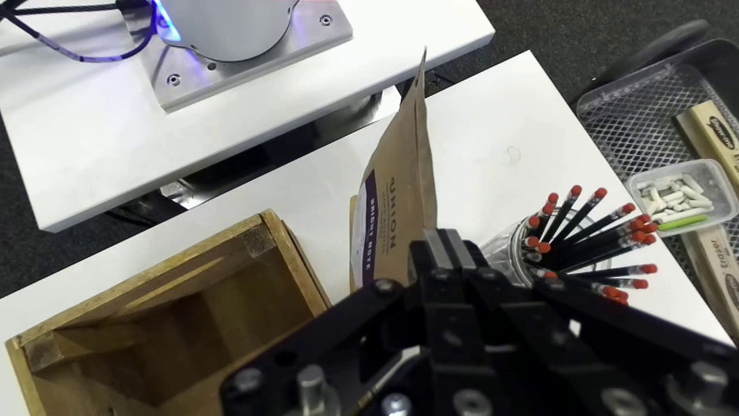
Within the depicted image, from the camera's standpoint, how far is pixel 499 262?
1.209 feet

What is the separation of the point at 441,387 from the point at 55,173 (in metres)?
0.539

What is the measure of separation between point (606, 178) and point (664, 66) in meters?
0.285

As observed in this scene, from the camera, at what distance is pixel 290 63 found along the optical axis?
50.3cm

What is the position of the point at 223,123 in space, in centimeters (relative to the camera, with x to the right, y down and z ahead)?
(-17.0, -10.2, 47.9)

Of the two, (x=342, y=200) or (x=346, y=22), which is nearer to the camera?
(x=342, y=200)

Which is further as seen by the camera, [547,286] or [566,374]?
[547,286]

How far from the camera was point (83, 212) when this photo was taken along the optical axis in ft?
1.479

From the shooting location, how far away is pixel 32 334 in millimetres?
300

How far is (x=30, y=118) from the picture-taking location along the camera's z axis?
47.5cm

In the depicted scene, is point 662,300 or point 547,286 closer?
point 547,286

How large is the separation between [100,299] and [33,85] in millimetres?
348

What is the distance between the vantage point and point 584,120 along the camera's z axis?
598 millimetres

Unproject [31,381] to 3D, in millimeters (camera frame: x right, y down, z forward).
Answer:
(-245, 128, 292)

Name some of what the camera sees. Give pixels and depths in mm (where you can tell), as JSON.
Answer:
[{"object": "packet", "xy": [398, 197]}, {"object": "box", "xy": [294, 260], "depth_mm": 318}]

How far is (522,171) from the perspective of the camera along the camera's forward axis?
493 mm

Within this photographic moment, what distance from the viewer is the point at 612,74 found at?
0.627m

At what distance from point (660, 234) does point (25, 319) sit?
782 mm
